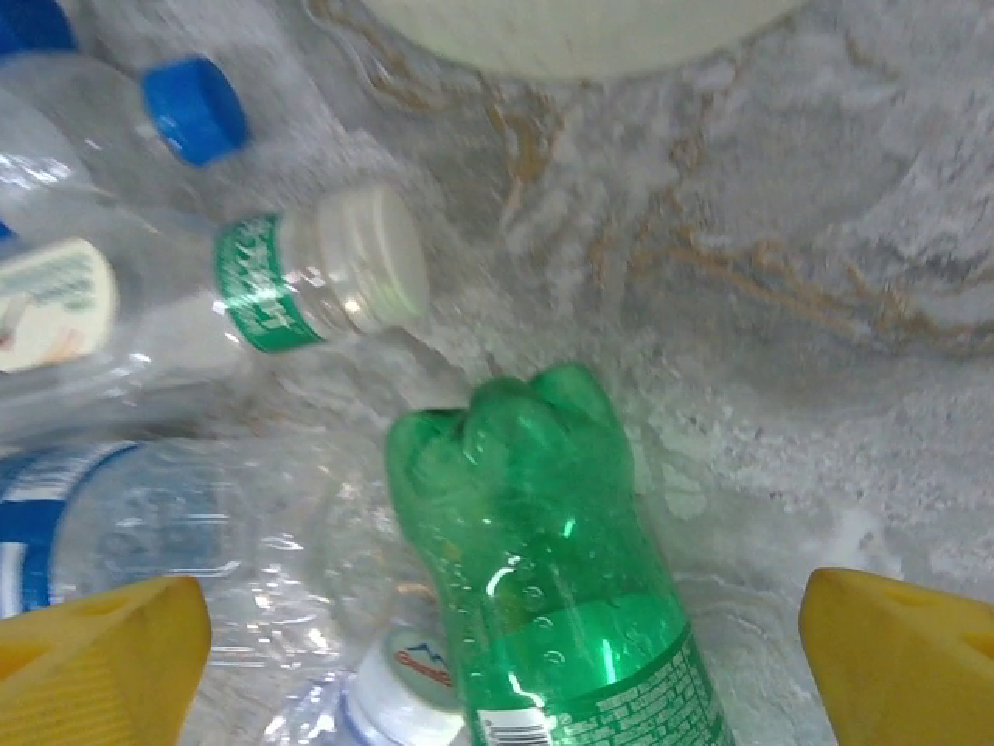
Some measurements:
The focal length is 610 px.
Always grabbing the rightmost remaining item in view, which of the white-capped bottle @ column 365, row 264 or the green bottle @ column 547, row 575 gets picked second?
the white-capped bottle
Suppose the green bottle @ column 547, row 575 gets towed away from the white-capped bottle @ column 365, row 264. Which side of the green bottle @ column 547, row 575 is at the back, left or right?
left
